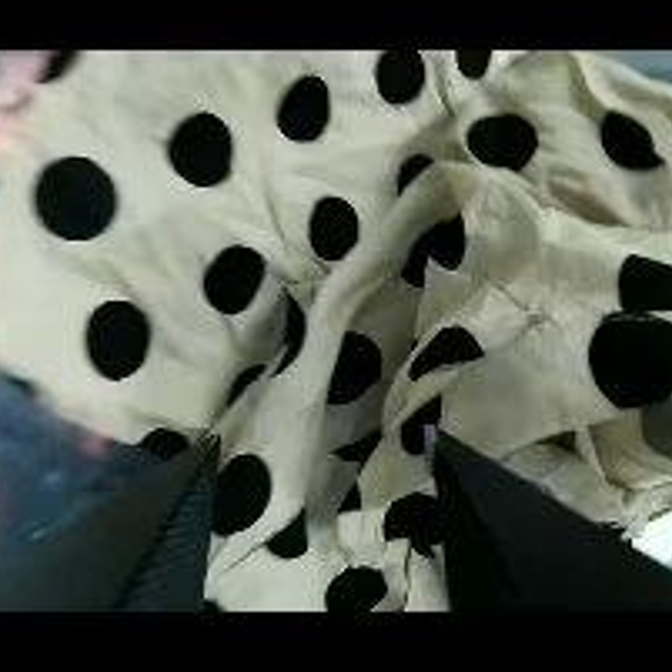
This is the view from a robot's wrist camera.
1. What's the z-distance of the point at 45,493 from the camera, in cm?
25.9
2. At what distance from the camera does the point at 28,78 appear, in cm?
23.7
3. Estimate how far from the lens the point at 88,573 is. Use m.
0.107
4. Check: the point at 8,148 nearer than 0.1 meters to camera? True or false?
false
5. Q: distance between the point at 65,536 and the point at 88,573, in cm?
1.2
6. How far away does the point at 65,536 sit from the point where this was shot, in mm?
116
